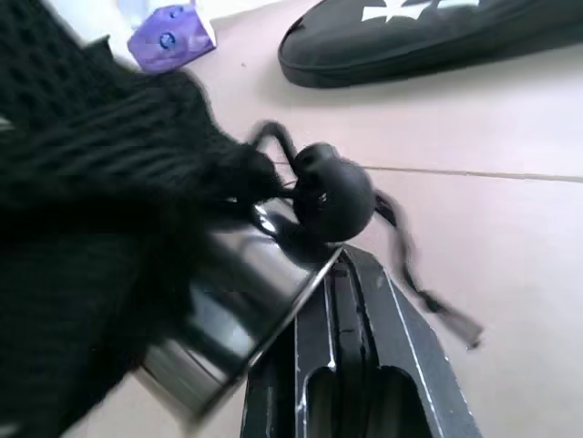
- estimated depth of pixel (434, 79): 26.8 centimetres.
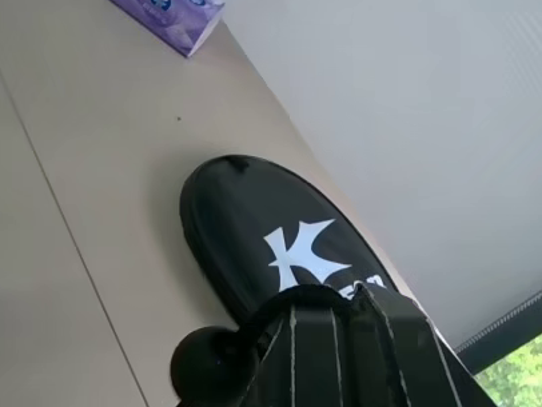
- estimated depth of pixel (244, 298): 40.6 centimetres.
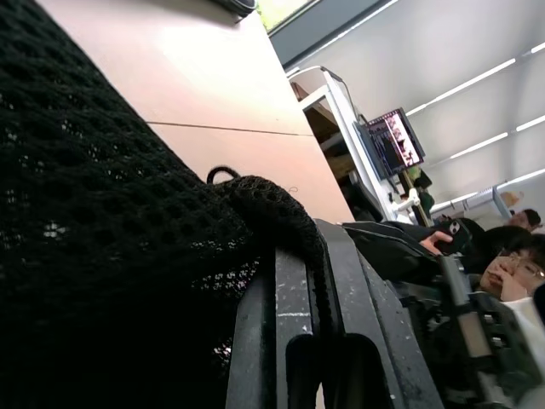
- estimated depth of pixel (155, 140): 7.8 centimetres.
